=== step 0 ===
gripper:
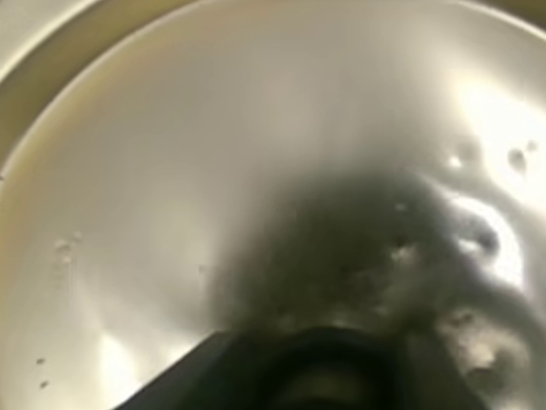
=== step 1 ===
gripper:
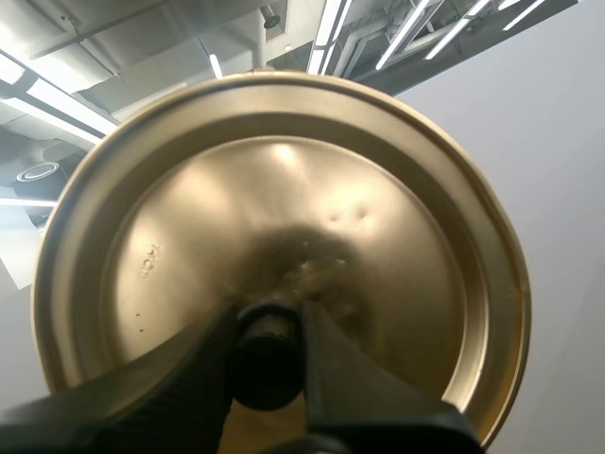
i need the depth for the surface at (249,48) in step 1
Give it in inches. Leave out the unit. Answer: 147.1
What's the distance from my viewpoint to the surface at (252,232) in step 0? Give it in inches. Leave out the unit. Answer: 5.5
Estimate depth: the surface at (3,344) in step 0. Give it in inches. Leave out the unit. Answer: 6.1
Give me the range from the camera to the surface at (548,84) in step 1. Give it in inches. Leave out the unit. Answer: 24.1
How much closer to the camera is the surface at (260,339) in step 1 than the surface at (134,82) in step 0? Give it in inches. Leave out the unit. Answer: 1.3
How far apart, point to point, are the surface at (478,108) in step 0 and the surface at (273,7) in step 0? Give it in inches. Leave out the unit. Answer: 1.5
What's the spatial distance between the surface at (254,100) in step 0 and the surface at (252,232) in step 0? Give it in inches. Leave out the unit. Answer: 0.9
